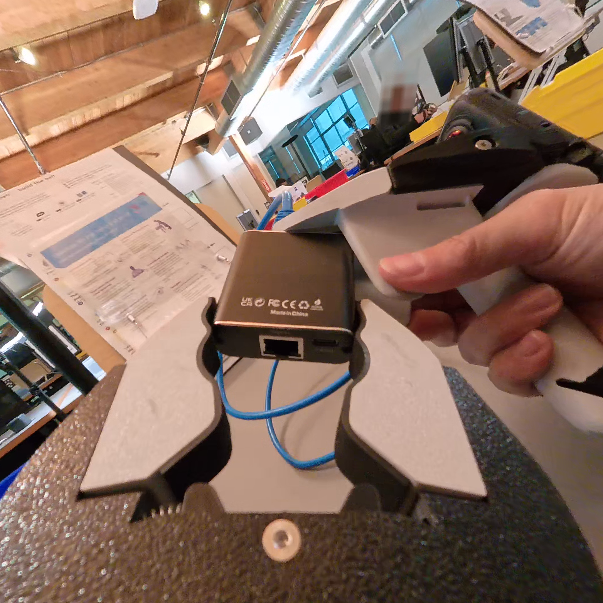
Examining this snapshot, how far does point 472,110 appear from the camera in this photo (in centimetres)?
20.1

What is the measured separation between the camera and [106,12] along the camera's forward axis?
9.501 feet

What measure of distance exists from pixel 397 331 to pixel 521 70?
460.8cm

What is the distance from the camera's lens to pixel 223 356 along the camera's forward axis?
59.1 centimetres

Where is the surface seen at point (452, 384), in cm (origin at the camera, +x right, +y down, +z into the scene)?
(4.0, 2.3, 8.4)

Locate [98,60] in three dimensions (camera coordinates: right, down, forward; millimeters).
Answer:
(-2435, -2836, 3856)

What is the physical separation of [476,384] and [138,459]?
246 millimetres

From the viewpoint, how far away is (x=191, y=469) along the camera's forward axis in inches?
2.45

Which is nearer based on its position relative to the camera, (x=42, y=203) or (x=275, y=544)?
(x=275, y=544)

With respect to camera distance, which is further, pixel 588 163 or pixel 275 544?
pixel 588 163

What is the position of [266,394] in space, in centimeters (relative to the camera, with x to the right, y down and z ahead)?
(-4.4, 11.7, 36.9)

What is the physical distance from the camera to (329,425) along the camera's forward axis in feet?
0.927

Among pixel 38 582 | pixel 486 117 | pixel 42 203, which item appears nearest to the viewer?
pixel 38 582

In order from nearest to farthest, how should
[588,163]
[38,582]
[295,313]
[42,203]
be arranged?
[38,582] < [295,313] < [588,163] < [42,203]

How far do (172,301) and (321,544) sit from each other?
52.2 cm

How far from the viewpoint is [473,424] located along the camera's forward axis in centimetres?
7.3

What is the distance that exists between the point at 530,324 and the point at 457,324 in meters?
0.041

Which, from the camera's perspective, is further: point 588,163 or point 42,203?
point 42,203

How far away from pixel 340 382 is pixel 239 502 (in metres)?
0.139

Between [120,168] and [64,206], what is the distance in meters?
0.142

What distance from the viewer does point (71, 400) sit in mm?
1409

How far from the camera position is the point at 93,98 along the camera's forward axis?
3819 mm

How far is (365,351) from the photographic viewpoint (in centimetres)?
9.5
